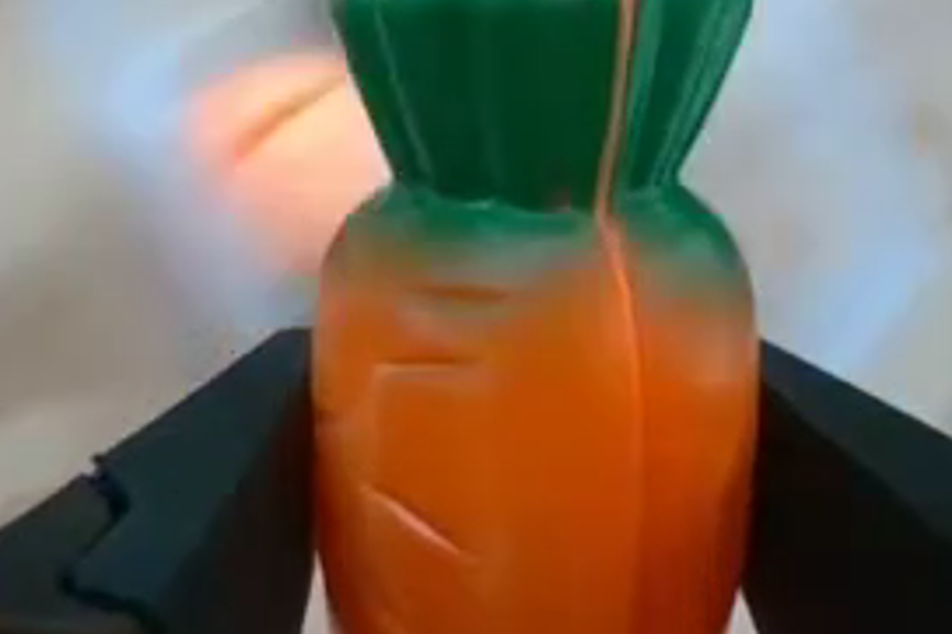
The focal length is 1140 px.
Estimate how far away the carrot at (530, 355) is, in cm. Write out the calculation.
True span ≈ 3.3 cm
Endpoints: (316, 355), (754, 355)
Span in the image = 754 - 316 = 438 px
Depth = focal length × true span / span in the image = 1140 × 3.3 / 438 = 8.6 cm
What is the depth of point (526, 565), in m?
0.080
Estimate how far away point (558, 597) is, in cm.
8.1
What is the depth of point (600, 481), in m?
0.080
